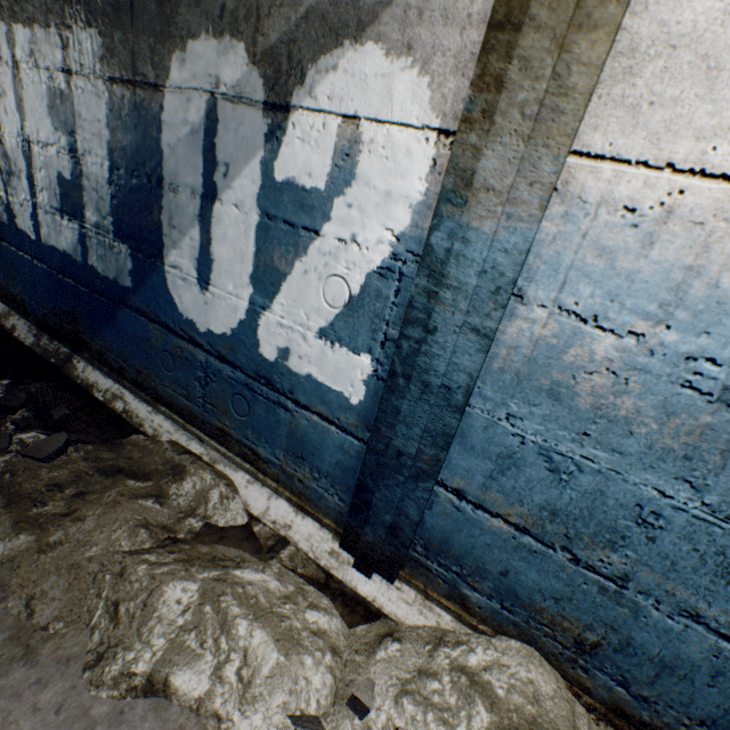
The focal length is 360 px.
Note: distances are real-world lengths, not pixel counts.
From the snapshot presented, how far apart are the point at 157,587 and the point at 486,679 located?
1098 millimetres

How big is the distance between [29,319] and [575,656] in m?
3.45

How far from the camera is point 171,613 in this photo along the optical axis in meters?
1.15

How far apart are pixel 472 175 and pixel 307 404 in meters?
0.95

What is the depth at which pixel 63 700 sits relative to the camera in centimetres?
100

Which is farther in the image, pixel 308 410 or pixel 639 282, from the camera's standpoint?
pixel 308 410

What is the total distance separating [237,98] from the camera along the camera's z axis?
1217mm

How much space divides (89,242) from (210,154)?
1.03m

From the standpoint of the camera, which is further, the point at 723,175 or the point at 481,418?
the point at 481,418

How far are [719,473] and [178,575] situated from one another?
1.59m

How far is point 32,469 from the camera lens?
5.01ft

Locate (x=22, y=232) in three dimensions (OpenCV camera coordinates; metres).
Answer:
(-2.10, -0.81, 2.23)

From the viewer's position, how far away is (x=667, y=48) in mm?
705

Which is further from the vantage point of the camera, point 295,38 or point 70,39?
point 70,39

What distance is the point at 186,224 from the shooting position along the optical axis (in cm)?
150

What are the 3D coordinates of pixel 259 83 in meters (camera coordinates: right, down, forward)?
(-0.34, -0.90, 1.16)

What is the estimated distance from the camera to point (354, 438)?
1.35m

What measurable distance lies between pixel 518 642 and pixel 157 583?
122cm

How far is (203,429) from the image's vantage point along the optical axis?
5.98 feet

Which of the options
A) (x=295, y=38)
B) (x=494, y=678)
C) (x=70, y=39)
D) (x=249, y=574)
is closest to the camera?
(x=295, y=38)

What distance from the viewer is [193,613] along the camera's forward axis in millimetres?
1146

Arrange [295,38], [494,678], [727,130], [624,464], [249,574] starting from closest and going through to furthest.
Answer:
[727,130] → [624,464] → [295,38] → [494,678] → [249,574]

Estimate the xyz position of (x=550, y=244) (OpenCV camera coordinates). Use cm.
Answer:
(45, -29, 89)
